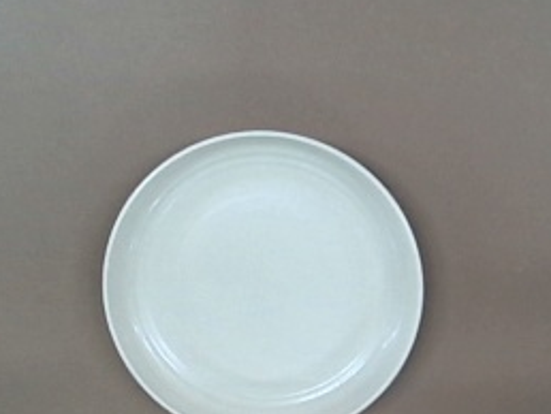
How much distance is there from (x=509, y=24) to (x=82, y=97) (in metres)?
0.266

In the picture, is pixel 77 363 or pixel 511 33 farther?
pixel 77 363

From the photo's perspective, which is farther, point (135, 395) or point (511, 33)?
point (135, 395)

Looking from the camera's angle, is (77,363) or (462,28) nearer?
(462,28)

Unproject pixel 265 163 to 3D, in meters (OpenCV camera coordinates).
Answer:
(-0.005, -0.026, 0.516)

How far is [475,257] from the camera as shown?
0.521 metres

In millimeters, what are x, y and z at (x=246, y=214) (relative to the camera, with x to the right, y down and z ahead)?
(-17, 6, 527)

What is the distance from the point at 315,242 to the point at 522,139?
0.144 meters

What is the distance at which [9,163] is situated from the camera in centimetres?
54.1

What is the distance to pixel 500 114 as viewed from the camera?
1.669 ft

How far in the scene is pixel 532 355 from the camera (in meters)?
0.524

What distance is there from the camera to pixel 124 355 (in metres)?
0.529

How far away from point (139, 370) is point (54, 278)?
0.083 metres

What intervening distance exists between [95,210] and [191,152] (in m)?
0.082

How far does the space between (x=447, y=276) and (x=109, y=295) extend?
21.4 centimetres

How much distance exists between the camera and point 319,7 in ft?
1.676

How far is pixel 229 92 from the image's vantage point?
52.3 centimetres

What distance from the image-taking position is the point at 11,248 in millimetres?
548

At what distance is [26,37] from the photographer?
0.529m

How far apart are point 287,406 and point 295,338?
0.152 ft

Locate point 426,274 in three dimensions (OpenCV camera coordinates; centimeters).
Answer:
(9.7, 4.3, 52.5)
